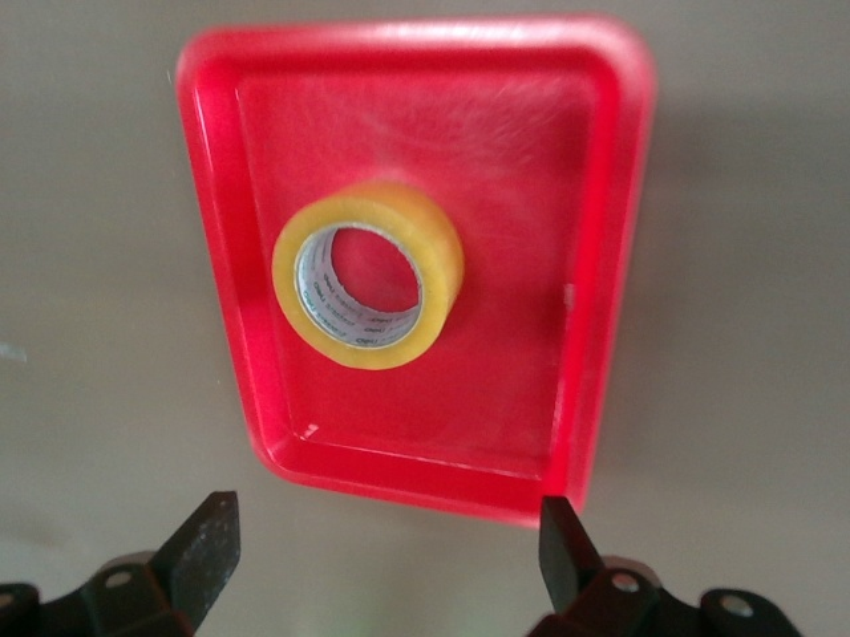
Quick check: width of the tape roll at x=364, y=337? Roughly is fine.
12 cm
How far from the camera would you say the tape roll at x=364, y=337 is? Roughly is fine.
34 cm
